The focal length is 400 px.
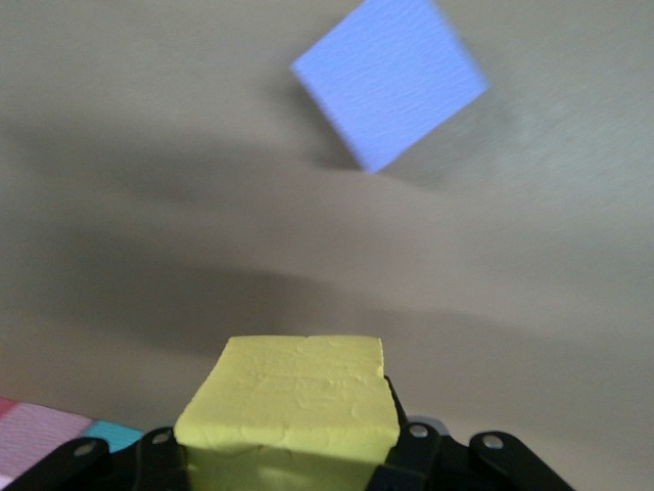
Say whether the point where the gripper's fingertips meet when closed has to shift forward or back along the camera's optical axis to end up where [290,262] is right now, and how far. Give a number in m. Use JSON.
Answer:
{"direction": "forward", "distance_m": 0.090}

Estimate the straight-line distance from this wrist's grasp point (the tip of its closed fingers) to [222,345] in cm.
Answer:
12.6

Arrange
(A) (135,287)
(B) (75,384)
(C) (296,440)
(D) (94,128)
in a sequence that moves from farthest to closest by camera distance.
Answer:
(B) (75,384)
(A) (135,287)
(D) (94,128)
(C) (296,440)

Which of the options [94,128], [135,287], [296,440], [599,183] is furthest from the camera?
[135,287]

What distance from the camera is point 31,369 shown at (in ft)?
0.969

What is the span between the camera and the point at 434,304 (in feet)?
0.821

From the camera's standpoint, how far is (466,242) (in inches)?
9.41

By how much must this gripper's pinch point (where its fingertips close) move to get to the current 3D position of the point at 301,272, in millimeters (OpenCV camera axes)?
(-7, -43, 91)

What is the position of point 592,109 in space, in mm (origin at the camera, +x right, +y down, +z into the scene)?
(144, -75, 215)

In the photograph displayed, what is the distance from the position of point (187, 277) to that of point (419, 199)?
15.8cm

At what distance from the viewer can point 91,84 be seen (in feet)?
0.789

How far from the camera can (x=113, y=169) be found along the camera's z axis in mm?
251

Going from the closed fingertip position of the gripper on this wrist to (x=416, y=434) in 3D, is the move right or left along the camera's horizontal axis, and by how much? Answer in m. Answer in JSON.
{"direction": "right", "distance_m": 0.035}

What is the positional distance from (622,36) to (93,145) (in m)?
0.310

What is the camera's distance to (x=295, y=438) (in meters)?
0.101

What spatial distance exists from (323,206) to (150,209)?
113 millimetres

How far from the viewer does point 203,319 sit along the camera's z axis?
0.269m

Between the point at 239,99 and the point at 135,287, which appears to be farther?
the point at 135,287

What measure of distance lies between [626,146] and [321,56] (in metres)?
0.178

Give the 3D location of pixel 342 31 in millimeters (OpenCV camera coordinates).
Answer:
(6, -89, 163)

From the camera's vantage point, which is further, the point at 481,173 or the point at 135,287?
the point at 135,287

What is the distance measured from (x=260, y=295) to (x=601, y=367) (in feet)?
0.731

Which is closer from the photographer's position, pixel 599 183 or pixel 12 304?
pixel 599 183

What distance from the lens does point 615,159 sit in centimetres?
21.9

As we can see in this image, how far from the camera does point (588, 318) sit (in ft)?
0.793

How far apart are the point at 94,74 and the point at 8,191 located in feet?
0.335

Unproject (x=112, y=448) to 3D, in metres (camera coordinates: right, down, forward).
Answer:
(-0.161, 0.149, 0.291)
